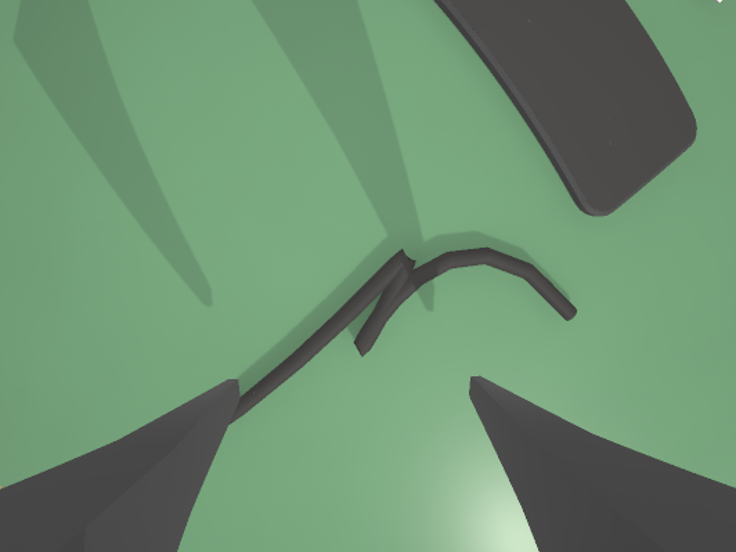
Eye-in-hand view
The distance from the camera to the phone at (x=565, y=61) is 5.1 inches.
The spot at pixel (x=655, y=145) has a depth from the camera of 5.3 inches.
The estimated distance from the phone at (x=565, y=61) to the spot at pixel (x=278, y=54) is 4.2 inches.
